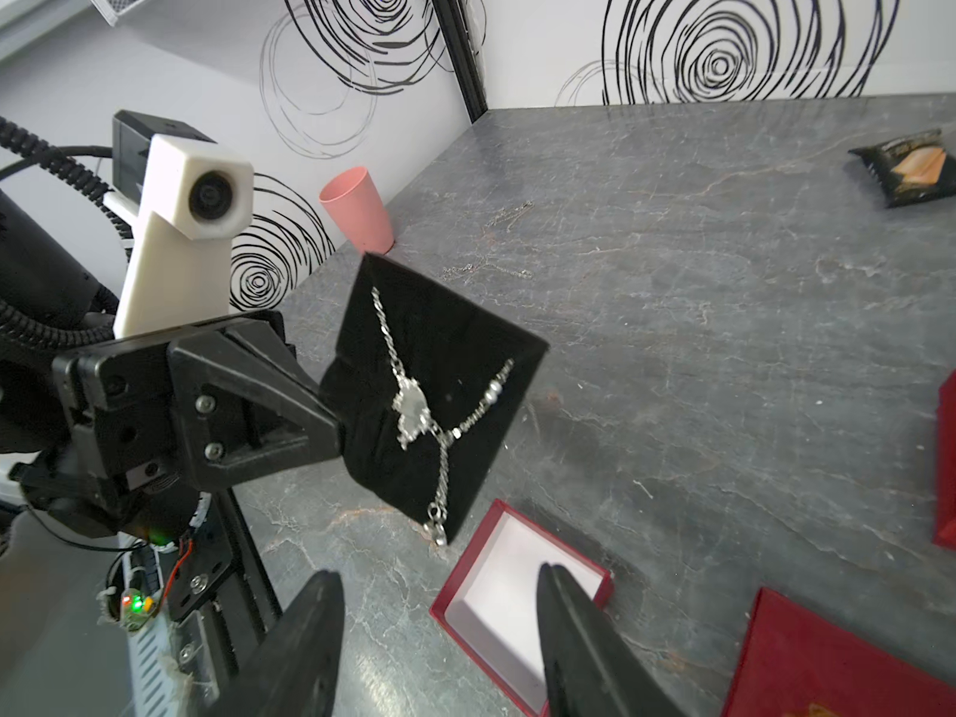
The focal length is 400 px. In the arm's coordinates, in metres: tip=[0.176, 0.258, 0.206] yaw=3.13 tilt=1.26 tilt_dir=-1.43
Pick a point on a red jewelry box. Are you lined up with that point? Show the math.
Red jewelry box: at (484, 608)
Where the gripper would land if lowered straight down: (583, 693)
Offset right in the image: about -0.055 m
Offset up in the image: about 0.044 m
Image right, in the arm's axes = (cos(yaw), sin(yaw)) = (cos(3.13), sin(3.13)) = (-1.000, 0.012)
Image up, in the arm's axes = (-sin(yaw), cos(yaw)) = (-0.012, -1.000)
Move = offset right * image right + offset up * image up = -0.055 * (-1.000, 0.012) + 0.044 * (-0.012, -1.000) = (0.054, -0.045) m
Goal = tip + move = (0.176, 0.258) + (0.054, -0.045) = (0.230, 0.213) m
Length of the move = sqrt(0.054^2 + (-0.045)^2) = 0.070 m
Lined up (within 0.02 m)? 0.070 >= 0.02, so no
